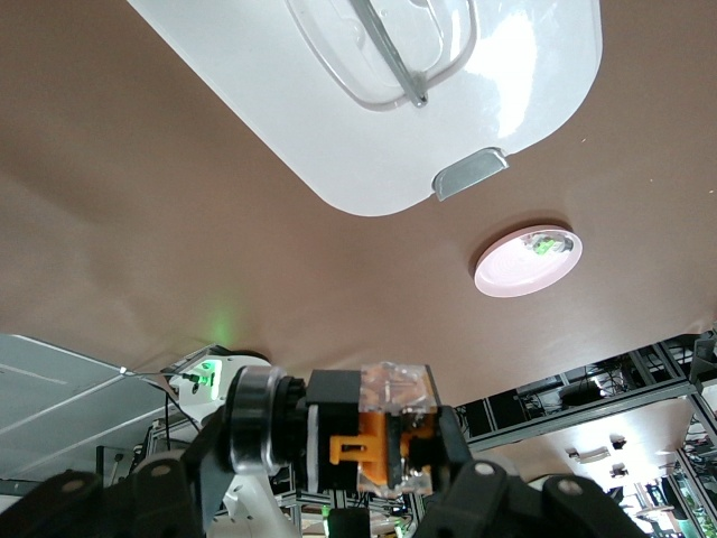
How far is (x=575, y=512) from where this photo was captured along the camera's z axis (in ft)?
0.308

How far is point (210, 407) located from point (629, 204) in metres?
0.825

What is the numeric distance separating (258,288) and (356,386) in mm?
592

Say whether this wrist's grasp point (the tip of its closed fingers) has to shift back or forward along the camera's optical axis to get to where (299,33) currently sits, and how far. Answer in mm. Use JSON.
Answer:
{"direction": "forward", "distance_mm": 96}

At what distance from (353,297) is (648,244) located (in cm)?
54.0

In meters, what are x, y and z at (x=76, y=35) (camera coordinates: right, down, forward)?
(-0.251, -0.210, 0.378)

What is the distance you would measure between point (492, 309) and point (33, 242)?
77.4cm

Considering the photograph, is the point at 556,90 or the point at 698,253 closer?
the point at 556,90

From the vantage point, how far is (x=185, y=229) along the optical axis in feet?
1.904

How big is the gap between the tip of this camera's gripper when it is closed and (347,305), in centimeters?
62.7

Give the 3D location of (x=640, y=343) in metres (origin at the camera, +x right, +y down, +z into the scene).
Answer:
(0.745, 0.187, 1.154)

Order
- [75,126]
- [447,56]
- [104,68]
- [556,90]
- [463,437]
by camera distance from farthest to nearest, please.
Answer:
[75,126]
[104,68]
[556,90]
[447,56]
[463,437]

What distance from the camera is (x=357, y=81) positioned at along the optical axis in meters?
0.293

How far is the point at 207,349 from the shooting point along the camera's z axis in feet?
2.753

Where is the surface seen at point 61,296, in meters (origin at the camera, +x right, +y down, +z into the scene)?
(-0.457, 0.034, 0.653)

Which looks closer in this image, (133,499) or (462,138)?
(133,499)

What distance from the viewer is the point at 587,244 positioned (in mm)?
750

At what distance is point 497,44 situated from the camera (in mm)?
284

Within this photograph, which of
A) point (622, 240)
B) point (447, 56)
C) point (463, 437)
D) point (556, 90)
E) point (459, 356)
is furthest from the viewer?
point (459, 356)

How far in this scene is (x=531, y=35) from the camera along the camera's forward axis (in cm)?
28.2

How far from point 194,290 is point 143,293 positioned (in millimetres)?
75

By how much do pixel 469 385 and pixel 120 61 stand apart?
1.089m

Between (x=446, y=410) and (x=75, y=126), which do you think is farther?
(x=75, y=126)

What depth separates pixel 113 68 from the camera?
405mm

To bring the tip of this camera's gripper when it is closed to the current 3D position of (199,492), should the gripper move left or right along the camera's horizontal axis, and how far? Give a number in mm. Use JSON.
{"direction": "left", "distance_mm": 34}

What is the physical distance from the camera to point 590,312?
960 mm

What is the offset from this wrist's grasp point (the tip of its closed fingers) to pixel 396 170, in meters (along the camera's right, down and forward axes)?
(0.038, -0.146, 0.191)
